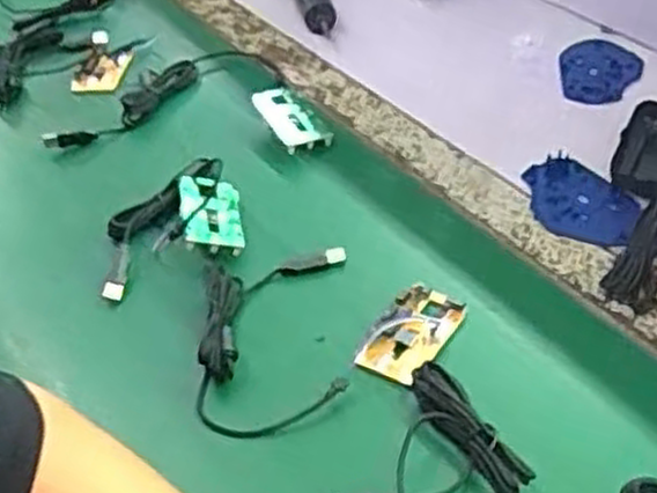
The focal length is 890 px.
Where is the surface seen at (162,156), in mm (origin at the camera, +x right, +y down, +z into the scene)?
(-149, -81, 810)

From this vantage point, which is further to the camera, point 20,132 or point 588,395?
point 20,132

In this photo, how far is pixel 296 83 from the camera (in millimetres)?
866

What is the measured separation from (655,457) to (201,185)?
0.392 metres

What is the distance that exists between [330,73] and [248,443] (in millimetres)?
435

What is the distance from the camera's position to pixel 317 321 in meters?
0.610

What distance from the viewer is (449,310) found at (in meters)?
0.591

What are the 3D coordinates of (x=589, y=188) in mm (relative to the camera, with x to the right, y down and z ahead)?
(202, -45, 684)

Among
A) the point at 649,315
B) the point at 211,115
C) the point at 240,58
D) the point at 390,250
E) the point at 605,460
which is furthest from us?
the point at 240,58

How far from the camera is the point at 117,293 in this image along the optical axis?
65.8 centimetres

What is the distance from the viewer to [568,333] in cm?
58.0

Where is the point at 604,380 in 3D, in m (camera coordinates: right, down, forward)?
(0.172, 0.083, 0.552)

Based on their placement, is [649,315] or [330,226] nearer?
[649,315]

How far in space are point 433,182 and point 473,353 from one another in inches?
6.83

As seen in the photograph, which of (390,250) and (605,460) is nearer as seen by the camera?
(605,460)

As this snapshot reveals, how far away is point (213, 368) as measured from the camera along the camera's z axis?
569 millimetres

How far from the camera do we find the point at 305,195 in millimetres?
732

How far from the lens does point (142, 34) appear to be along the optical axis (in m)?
0.983

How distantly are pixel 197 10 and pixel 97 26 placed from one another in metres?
0.113

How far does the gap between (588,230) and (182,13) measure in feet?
1.907

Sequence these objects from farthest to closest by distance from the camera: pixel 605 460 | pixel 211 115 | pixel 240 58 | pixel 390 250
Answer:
pixel 240 58
pixel 211 115
pixel 390 250
pixel 605 460

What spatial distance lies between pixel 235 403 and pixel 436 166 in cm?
27.4

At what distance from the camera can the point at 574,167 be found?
703mm
